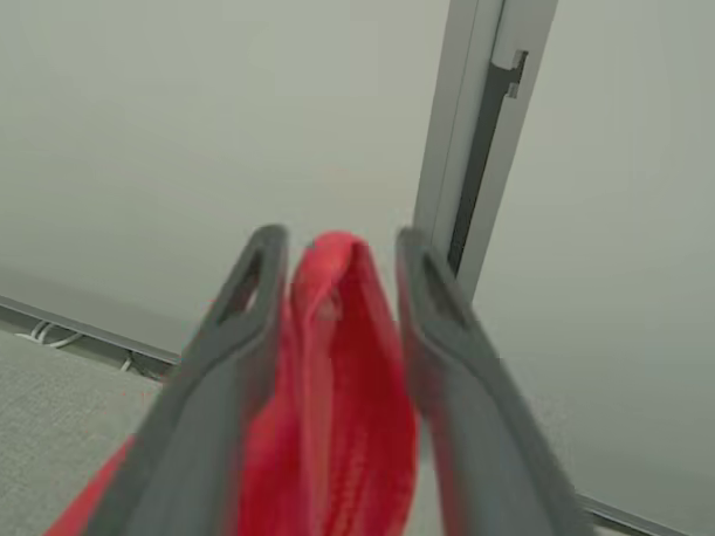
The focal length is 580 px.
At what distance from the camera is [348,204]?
1.594 ft

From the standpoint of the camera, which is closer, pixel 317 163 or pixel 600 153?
pixel 600 153

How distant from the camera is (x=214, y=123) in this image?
0.475 metres

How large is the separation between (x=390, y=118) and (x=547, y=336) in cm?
23.6

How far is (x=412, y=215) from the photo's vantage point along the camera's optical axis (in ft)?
1.575

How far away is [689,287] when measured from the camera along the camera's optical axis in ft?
1.448

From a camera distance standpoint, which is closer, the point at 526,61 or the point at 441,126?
the point at 526,61

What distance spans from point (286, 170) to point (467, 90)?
0.167 metres

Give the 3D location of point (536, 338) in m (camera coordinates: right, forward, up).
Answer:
(0.156, 0.513, -0.061)

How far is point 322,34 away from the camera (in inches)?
16.03

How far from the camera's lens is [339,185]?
478 mm

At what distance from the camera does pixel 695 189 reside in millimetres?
397

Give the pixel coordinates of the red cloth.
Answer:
(332, 406)

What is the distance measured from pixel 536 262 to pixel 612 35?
0.604 feet

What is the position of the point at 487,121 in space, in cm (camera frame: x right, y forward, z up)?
(9.4, 41.2, 10.8)

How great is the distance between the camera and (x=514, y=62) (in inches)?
15.05

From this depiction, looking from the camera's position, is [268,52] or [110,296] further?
[110,296]

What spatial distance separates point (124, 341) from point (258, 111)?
36.6 centimetres
